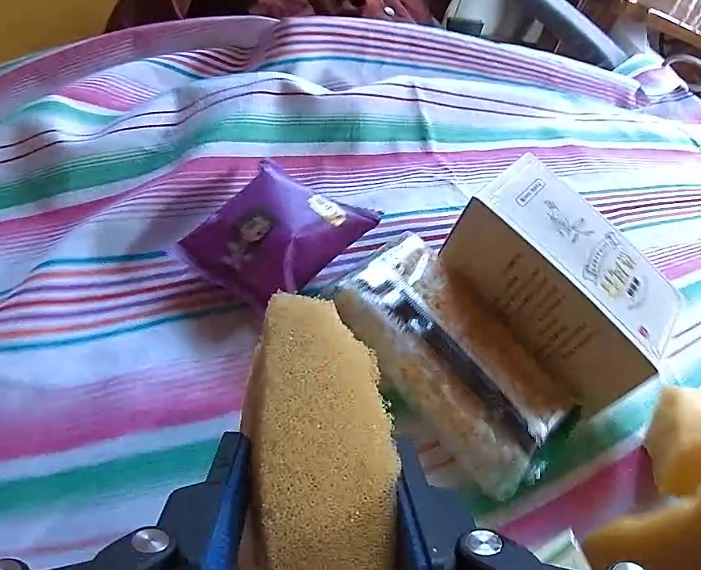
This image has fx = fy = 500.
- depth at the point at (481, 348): 177 mm.
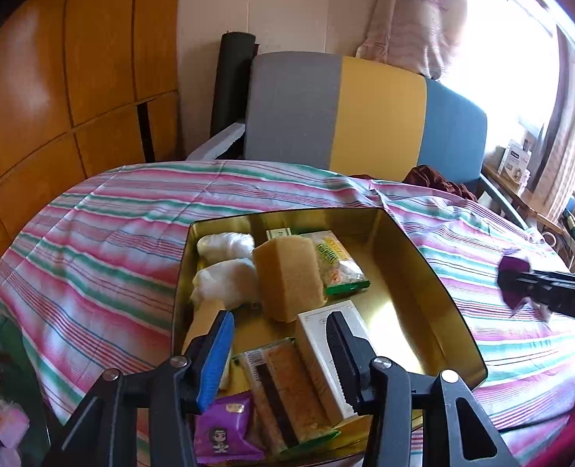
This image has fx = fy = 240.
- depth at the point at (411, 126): 825 mm.
